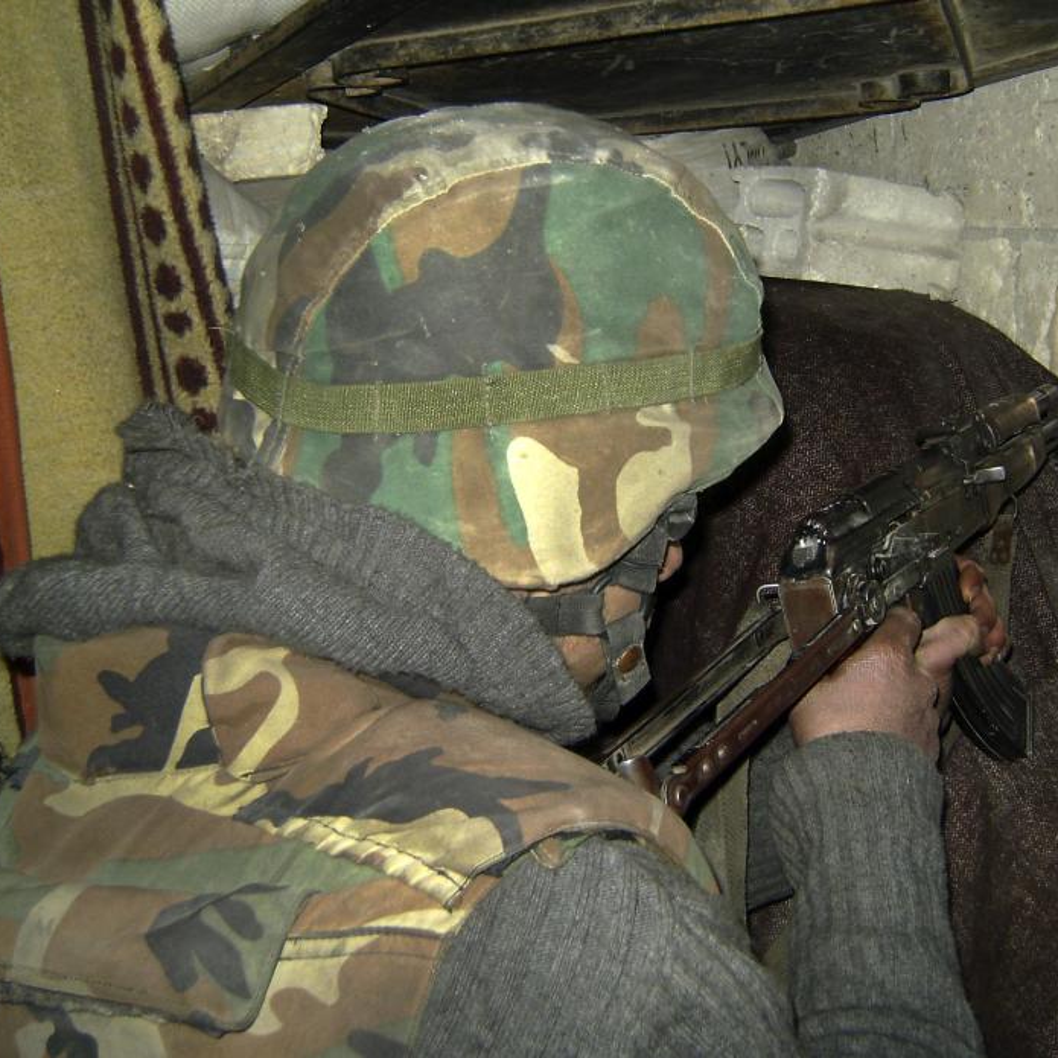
Relative to the camera, is the point at (373, 458) farther off than the camouflage jacket pocket? (Y/N) Y
Find the depth of the elastic band on helmet @ (487, 393). 70.1 cm
Is the distance from the camera to the camouflage helmet @ (504, 337) greater than the distance to the assault rifle @ (859, 594)? (Y/N) N
What's the camera's distance to the point at (393, 493)? 70.2 cm
Tell me the distance between the assault rifle @ (859, 594) and the elastic band on helmet @ (487, 393). 33.8 cm
From where the camera stands, is the point at (288, 379) or the point at (29, 539) closer? The point at (288, 379)
What's the z-distance of the gray knit hood from the camera? 64.3 cm
